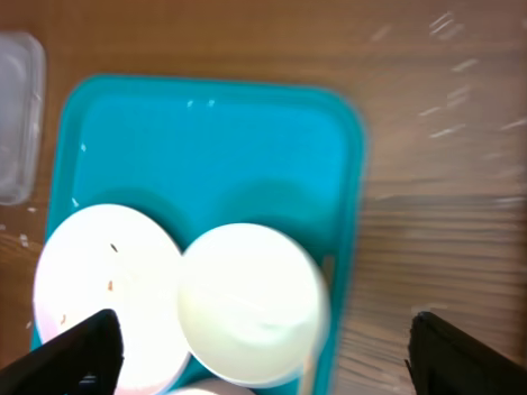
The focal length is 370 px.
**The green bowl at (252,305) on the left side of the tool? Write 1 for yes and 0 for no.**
1

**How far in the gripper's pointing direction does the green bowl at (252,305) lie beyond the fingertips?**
15.8 cm.

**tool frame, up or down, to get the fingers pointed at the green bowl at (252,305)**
Down.

